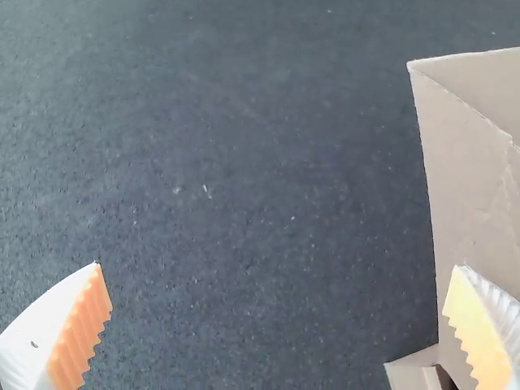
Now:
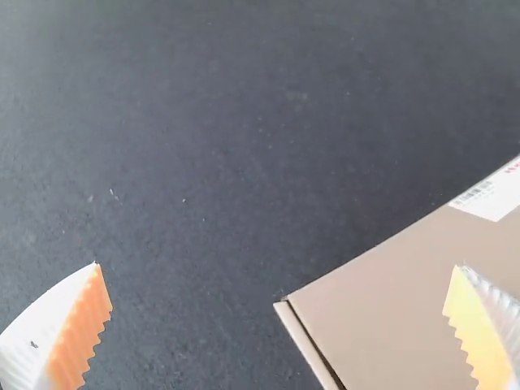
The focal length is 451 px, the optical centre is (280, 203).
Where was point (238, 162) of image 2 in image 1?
[359, 190]
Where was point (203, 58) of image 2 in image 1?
[328, 62]
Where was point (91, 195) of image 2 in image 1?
[178, 187]
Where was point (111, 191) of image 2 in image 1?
[205, 187]
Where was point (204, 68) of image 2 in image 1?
[329, 74]
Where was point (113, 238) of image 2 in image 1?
[200, 244]
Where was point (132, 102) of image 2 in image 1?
[242, 91]
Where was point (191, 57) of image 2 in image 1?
[314, 57]
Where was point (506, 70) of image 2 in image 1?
out of view
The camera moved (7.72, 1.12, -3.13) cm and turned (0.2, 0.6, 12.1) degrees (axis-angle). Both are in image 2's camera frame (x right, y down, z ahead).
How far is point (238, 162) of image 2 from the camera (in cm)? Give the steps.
In image 1: (359, 190)
Lens distortion: small
With the camera's turn undone = (359, 190) rotated by (-0.2, -0.6, -12.1) degrees = (350, 176)
Parallax in x = 350 - 238 = 112 px
Pixels from centre = 350 - 280 = 70 px
Depth = (focal length · move right - pixels from centre · move ahead) / parallax = (451 · 7.72 - 70 · (-3.13)) / 112 = (3481.72 - (-219.1)) / 112 = 3700.82 / 112 = 33.0 cm
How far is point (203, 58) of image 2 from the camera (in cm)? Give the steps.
In image 1: (328, 62)
Lens distortion: too large to triangulate
Depth by eye ≈ 36.9 cm
